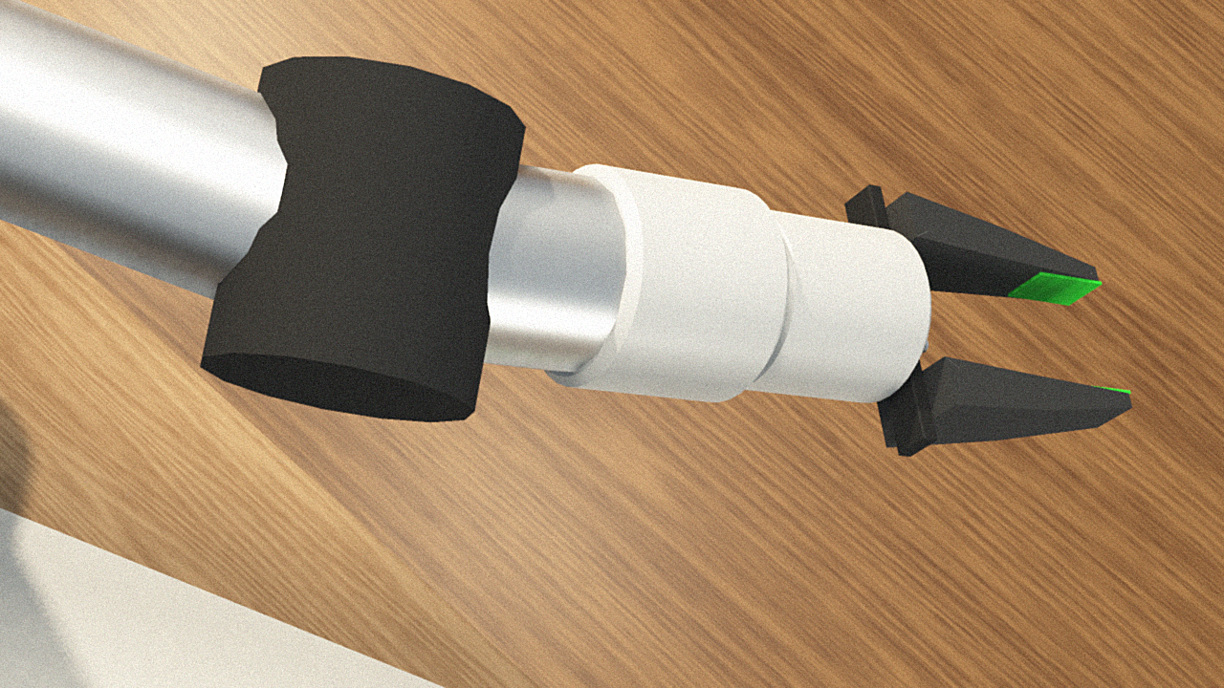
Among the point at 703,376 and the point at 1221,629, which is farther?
the point at 1221,629

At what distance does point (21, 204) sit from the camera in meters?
0.61

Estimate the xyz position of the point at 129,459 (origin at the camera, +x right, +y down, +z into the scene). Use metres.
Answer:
(-0.224, 0.054, 1.026)

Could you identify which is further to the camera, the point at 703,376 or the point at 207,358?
the point at 703,376

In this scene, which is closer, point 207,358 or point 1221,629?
point 207,358

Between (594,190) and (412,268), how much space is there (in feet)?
0.25

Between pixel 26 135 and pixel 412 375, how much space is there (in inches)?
4.84

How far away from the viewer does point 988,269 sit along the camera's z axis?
2.508 feet

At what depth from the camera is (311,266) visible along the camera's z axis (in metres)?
0.59

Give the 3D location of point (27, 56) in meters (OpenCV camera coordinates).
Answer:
(-0.158, -0.078, 0.598)

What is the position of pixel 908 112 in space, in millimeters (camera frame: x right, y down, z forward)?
(249, -195, 1854)

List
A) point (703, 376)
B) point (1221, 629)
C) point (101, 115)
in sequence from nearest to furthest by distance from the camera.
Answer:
point (101, 115)
point (703, 376)
point (1221, 629)

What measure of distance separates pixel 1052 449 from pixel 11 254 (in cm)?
99.5

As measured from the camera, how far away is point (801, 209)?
1.83 metres

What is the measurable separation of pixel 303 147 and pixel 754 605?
47.57 inches

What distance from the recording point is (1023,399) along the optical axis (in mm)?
731

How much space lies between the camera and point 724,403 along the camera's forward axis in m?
1.80

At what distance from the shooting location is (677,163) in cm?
184.1

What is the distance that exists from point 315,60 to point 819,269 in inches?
6.84

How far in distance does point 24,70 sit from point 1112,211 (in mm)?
1369

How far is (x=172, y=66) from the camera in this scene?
0.62 metres

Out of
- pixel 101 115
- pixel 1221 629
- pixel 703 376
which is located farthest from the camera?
pixel 1221 629

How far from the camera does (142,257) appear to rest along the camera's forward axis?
0.61m
